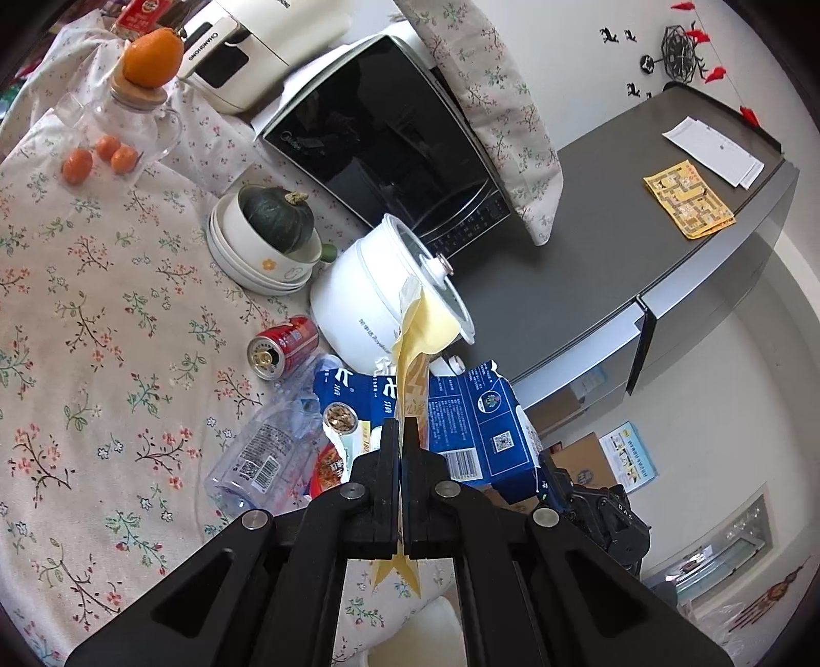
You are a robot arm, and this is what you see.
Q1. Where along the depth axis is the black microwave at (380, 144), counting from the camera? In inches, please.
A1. 16.8 in

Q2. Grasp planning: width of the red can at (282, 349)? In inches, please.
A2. 2.0 in

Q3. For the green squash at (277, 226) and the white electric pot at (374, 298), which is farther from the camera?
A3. the white electric pot

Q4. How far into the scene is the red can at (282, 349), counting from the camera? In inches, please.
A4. 11.8 in

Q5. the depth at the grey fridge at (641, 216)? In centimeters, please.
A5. 56.8 cm

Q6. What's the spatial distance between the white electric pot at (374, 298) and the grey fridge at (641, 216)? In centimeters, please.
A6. 70.9 cm

